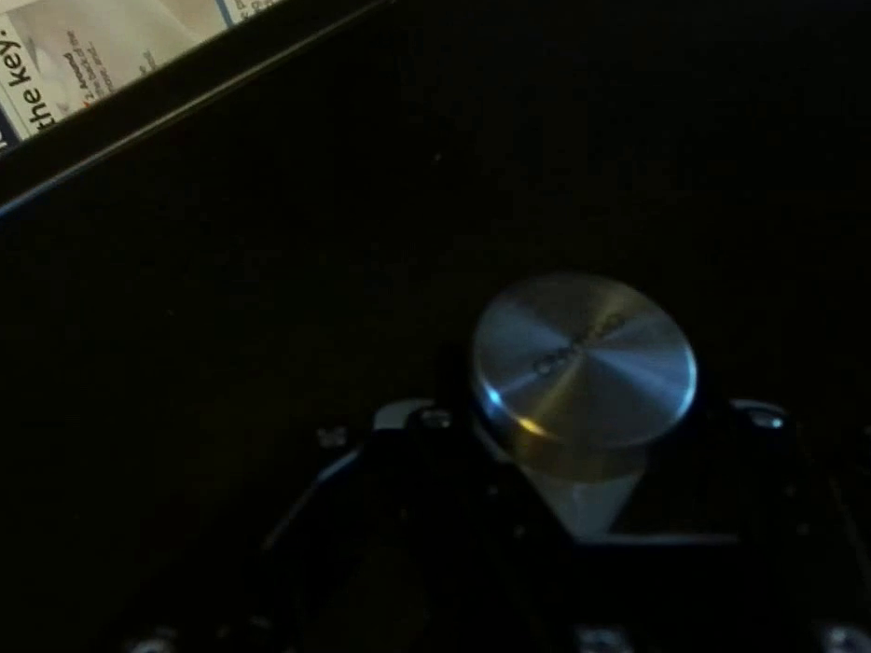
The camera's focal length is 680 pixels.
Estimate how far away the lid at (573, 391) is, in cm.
12.8
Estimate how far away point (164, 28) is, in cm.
27.1
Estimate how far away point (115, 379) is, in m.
0.262
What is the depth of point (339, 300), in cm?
26.6
